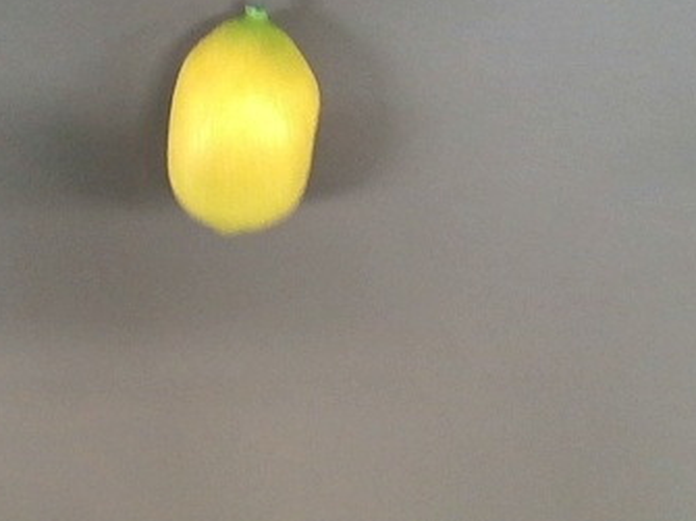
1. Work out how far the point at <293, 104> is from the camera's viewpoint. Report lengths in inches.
Its depth is about 12.1 inches.
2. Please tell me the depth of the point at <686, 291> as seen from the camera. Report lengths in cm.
Roughly 40.5 centimeters from the viewpoint.
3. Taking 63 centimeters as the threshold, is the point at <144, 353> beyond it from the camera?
no
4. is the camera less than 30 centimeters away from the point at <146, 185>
no
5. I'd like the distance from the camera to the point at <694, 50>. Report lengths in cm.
The point at <694, 50> sits about 34.7 centimeters away.
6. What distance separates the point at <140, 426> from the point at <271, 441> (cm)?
They're about 7.7 centimeters apart.
